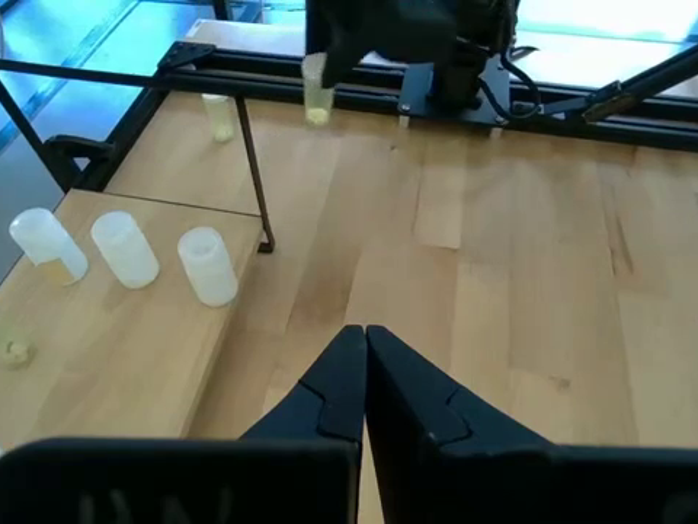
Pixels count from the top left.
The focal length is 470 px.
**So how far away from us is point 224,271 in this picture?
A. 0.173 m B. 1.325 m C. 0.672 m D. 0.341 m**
D. 0.341 m

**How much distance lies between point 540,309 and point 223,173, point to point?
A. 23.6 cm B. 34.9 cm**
B. 34.9 cm

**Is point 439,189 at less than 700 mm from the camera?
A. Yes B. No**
A. Yes

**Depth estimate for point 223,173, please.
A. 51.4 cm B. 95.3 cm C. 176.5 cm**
A. 51.4 cm

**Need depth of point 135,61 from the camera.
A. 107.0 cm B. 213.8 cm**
B. 213.8 cm

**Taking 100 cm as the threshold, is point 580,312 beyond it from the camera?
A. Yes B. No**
B. No

